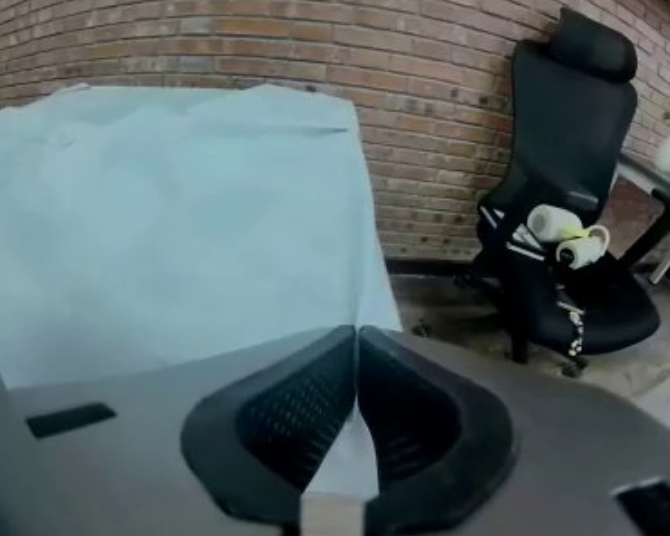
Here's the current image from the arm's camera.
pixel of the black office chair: x=576, y=161
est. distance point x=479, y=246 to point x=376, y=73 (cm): 84
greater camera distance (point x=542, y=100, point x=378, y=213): point x=378, y=213
